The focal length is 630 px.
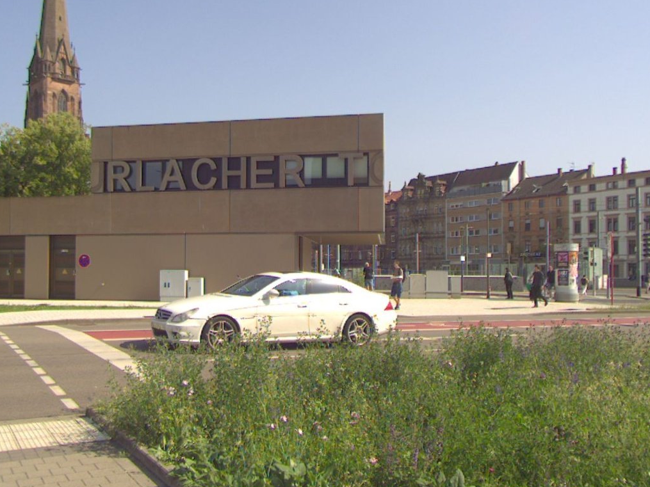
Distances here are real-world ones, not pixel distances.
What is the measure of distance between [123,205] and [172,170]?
2.66m

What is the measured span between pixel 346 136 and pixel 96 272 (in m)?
12.3

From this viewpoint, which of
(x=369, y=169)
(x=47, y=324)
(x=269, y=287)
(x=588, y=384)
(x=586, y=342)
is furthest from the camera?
(x=369, y=169)

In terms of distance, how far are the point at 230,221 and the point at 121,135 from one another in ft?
20.5

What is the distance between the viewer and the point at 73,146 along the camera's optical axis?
75.0 metres

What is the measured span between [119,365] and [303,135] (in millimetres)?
18932

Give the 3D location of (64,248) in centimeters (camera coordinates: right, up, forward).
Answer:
(-1171, -19, 2715)

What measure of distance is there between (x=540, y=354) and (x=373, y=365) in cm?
250

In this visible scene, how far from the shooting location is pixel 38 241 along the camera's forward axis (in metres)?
27.4

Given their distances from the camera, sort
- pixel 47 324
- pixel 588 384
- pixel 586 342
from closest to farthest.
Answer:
1. pixel 588 384
2. pixel 586 342
3. pixel 47 324

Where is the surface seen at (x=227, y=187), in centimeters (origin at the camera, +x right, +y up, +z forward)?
(-423, 231, 2668)

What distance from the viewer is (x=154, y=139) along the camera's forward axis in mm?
27085

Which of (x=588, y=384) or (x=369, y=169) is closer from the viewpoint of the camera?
(x=588, y=384)

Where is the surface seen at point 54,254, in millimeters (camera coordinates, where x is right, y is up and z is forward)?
(-12385, -466, 27662)

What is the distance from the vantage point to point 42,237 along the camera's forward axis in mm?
27411

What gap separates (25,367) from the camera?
826 centimetres

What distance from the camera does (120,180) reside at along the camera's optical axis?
1065 inches

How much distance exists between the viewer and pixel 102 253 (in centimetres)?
2713

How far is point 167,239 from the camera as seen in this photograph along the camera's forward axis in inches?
1057

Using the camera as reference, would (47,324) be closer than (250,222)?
Yes

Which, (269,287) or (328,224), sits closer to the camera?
(269,287)

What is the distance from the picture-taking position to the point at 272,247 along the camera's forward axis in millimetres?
26422

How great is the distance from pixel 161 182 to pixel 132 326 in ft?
46.9
